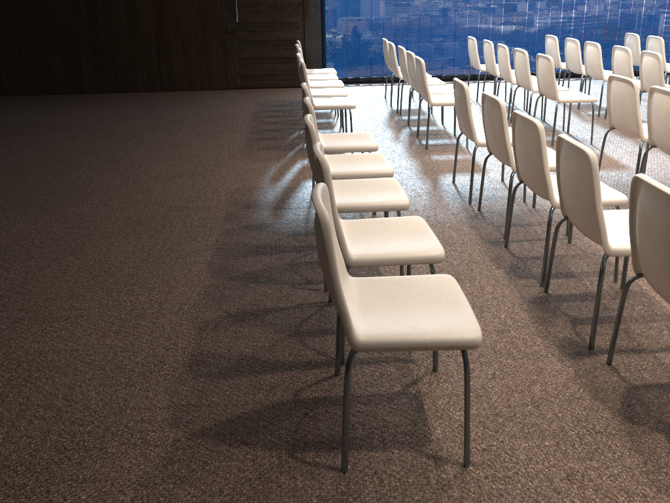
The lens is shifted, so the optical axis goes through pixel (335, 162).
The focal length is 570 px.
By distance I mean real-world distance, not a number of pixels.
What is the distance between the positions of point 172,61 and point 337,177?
665 centimetres

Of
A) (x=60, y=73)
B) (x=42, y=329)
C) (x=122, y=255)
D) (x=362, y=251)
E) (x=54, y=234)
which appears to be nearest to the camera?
(x=362, y=251)

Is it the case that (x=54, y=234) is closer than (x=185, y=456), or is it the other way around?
(x=185, y=456)

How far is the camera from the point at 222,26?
30.5 ft

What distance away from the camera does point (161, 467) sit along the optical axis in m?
1.95

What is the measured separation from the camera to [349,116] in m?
7.35

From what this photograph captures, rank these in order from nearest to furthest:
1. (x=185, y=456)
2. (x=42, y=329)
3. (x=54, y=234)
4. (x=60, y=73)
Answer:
(x=185, y=456)
(x=42, y=329)
(x=54, y=234)
(x=60, y=73)

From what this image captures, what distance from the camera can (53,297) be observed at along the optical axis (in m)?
3.06

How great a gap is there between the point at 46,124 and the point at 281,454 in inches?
254

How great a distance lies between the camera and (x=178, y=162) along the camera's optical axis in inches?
216

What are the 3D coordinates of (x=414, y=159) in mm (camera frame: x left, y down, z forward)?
(-755, -32, 5448)

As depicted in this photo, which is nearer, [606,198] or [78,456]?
[78,456]

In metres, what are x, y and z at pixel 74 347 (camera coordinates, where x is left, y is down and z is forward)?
(1.19, 0.84, 2.62)

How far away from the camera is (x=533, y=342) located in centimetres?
260

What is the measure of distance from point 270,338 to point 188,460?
75 cm

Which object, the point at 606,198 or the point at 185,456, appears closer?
the point at 185,456

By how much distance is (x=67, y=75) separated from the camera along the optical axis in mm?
9309

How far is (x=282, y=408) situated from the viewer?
2.21 m

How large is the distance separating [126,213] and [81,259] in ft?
2.44

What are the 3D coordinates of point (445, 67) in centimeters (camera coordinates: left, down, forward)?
(-192, -165, 993)

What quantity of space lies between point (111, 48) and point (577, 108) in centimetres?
710

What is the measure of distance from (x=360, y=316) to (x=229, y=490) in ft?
2.27

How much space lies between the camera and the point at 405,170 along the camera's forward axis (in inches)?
201
